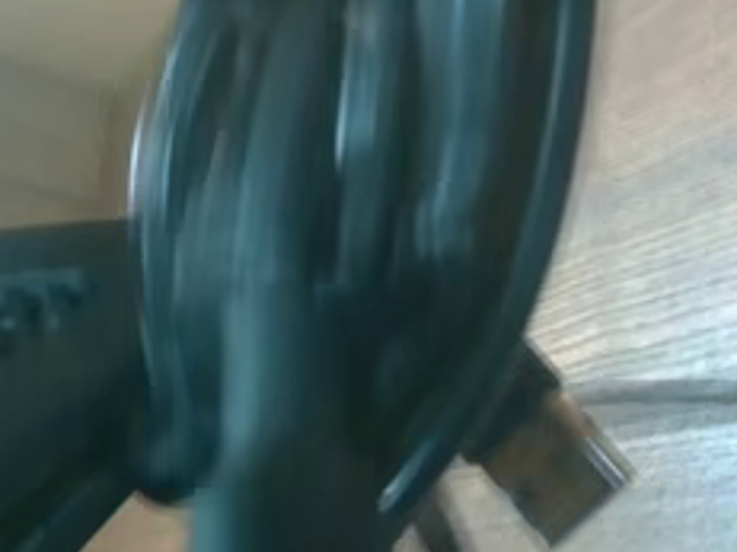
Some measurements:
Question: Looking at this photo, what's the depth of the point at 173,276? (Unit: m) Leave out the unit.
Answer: 0.098

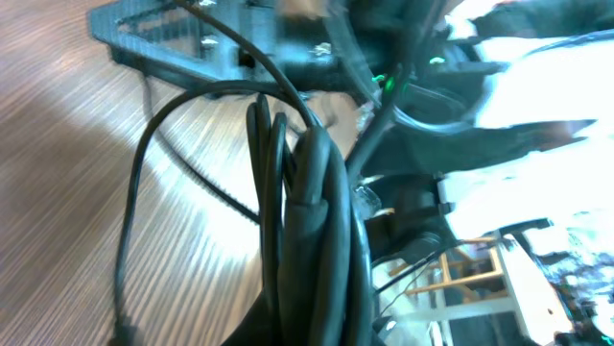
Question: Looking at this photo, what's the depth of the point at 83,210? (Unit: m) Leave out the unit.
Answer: 0.227

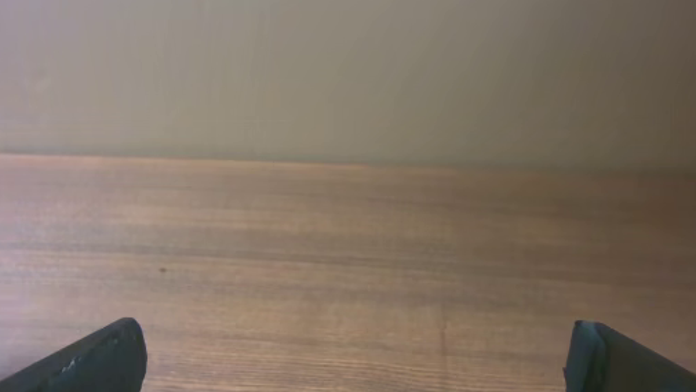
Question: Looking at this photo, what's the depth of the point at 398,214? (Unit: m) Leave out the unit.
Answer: 0.507

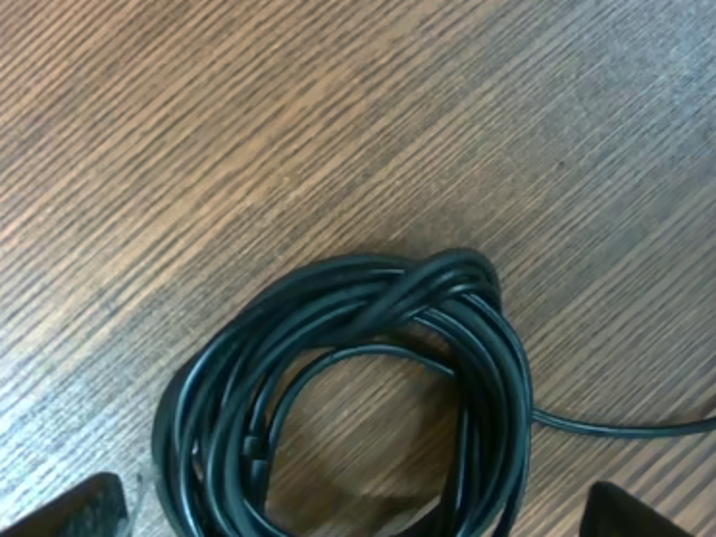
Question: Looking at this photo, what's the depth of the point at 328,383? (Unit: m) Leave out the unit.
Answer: 0.173

